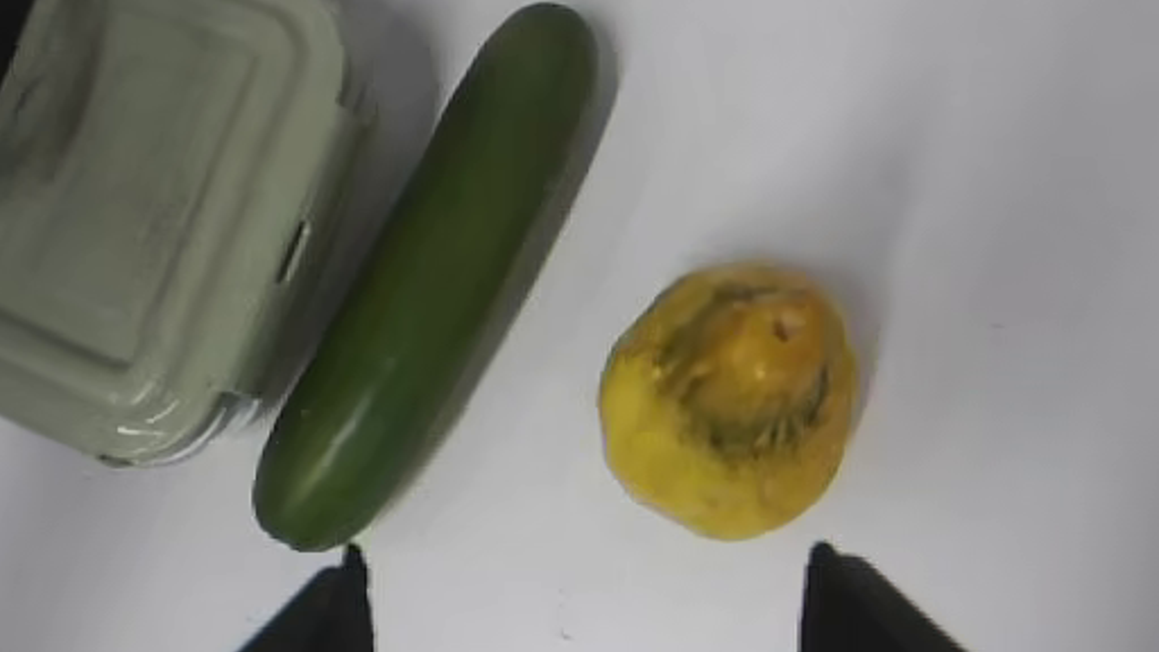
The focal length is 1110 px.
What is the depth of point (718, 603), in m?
0.33
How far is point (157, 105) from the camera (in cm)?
31.6
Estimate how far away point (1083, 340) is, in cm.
31.6
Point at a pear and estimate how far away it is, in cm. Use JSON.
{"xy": [730, 399], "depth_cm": 26.1}
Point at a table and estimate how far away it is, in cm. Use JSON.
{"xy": [1132, 170], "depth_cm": 31.9}
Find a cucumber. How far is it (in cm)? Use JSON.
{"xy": [428, 275], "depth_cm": 31.5}
